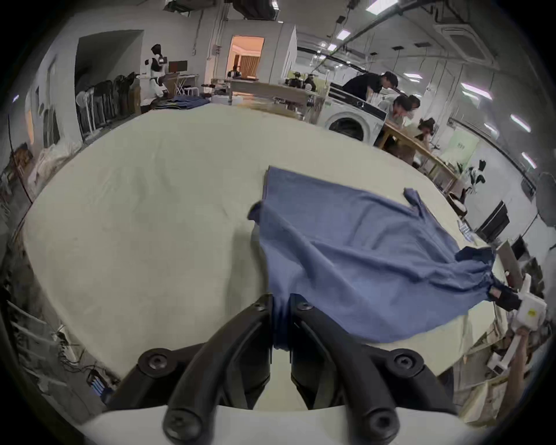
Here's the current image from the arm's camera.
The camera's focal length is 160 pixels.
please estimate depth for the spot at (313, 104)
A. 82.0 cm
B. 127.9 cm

B

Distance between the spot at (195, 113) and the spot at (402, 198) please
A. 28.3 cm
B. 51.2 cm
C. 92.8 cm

C

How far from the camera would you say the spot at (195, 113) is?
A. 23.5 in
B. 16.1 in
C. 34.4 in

A

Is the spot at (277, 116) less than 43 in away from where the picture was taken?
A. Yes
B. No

A

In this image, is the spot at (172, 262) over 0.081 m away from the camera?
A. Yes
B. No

A

